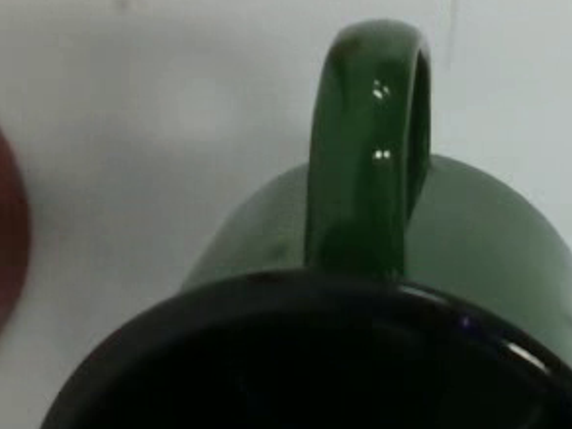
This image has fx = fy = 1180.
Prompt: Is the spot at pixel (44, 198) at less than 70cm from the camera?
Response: yes

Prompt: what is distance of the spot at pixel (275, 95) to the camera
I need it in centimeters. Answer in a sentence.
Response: The depth of the spot at pixel (275, 95) is 28cm.

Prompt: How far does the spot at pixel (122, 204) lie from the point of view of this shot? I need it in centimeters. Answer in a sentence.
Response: From where the picture was taken, the spot at pixel (122, 204) is about 29cm away.

